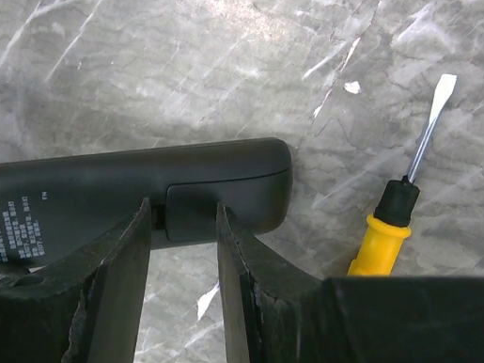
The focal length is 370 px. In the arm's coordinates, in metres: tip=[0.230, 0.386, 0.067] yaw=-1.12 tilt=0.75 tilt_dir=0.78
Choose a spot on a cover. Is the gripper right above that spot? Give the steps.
Cover: pixel (195, 207)
Going straight down, the gripper lands at: (183, 212)
Error right in the picture ≈ 0.004 m
Error up in the picture ≈ 0.001 m
Picture right, in the arm's axes = (cos(yaw), sin(yaw)) = (cos(-1.12), sin(-1.12)) = (0.436, -0.900)
Picture up, in the arm's axes = (-sin(yaw), cos(yaw)) = (0.900, 0.436)
Move = error right × picture right + error up × picture up = 0.004 × (0.436, -0.900) + 0.001 × (0.900, 0.436) = (0.003, -0.003) m
Target = tip + move = (0.230, 0.386) + (0.003, -0.003) = (0.233, 0.383) m
Length of the move = √(0.003² + (-0.003)²) = 0.004 m
Lined up (within 0.02 m)? 0.004 < 0.02, so yes
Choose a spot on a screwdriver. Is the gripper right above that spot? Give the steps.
Screwdriver: pixel (395, 216)
Going straight down, the gripper lands at: (183, 212)
Error right in the picture ≈ 0.086 m
Error up in the picture ≈ -0.006 m
Picture right, in the arm's axes = (cos(yaw), sin(yaw)) = (cos(-1.12), sin(-1.12)) = (0.436, -0.900)
Picture up, in the arm's axes = (-sin(yaw), cos(yaw)) = (0.900, 0.436)
Move = error right × picture right + error up × picture up = 0.086 × (0.436, -0.900) + (-0.006) × (0.900, 0.436) = (0.032, -0.080) m
Target = tip + move = (0.230, 0.386) + (0.032, -0.080) = (0.262, 0.306) m
Length of the move = √(0.032² + (-0.080)²) = 0.086 m
Lined up (within 0.02 m)? 0.086 ≥ 0.02, so no
